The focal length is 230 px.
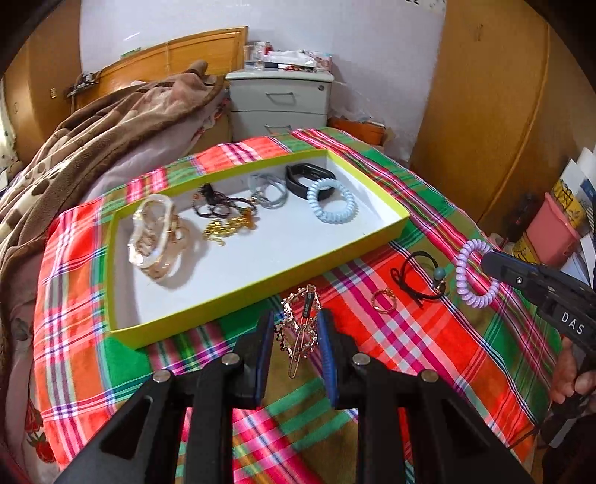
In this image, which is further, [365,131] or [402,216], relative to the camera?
[365,131]

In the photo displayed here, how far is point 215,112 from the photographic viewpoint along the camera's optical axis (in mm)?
704

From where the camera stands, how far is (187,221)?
224mm

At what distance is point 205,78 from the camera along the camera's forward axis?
67.2cm

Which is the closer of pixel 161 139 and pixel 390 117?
pixel 161 139

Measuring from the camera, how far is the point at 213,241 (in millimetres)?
208

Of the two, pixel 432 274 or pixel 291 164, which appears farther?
pixel 291 164

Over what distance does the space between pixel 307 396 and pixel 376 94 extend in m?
1.41

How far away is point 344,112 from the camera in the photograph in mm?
973

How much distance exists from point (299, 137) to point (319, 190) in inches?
7.59

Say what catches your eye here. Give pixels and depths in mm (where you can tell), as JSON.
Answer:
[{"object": "brown blanket", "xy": [93, 142]}, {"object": "yellow-rimmed box lid", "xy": [261, 276]}, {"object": "pale blue spiral tie", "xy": [332, 203]}, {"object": "teal bead", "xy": [439, 273], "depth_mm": 187}, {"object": "small gold ring", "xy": [383, 300]}, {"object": "black band", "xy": [311, 175]}]

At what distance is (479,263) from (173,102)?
0.96 metres

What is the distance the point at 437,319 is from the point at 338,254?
11.1 cm

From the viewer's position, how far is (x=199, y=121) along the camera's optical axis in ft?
2.00

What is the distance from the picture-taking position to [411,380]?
67mm

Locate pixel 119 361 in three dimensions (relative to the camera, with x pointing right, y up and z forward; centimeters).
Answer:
(-13.9, -8.4, 12.8)

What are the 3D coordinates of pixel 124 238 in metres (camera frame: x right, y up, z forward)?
(-0.185, 0.020, 0.199)

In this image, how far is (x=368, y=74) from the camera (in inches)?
36.14
